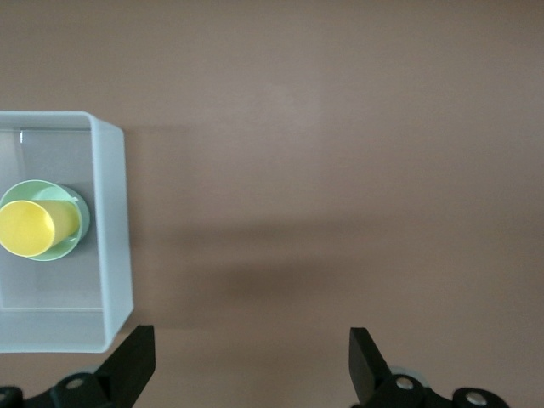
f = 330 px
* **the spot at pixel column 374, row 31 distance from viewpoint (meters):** 0.48
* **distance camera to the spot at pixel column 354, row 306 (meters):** 0.56
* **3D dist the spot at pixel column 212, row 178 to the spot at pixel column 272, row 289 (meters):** 0.21
